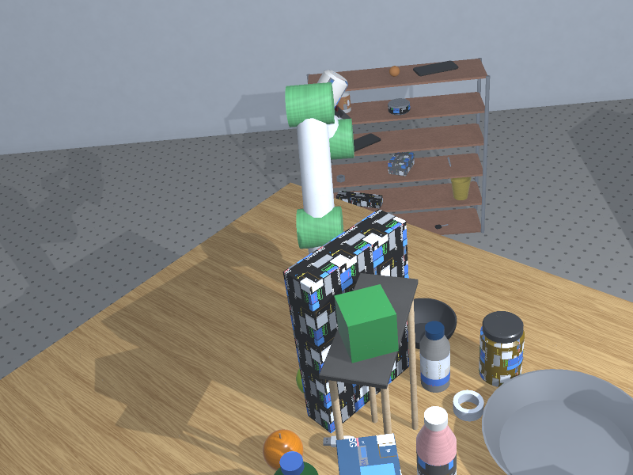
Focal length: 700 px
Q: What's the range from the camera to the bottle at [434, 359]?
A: 109.1 centimetres.
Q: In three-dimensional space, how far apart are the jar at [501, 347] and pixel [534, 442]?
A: 14.5 centimetres.
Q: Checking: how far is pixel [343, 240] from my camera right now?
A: 99.8 centimetres.
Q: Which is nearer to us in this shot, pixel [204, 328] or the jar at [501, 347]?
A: The jar at [501, 347].
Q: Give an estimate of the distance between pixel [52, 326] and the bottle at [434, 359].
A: 206.4 centimetres.
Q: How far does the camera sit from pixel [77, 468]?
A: 109.0 centimetres.
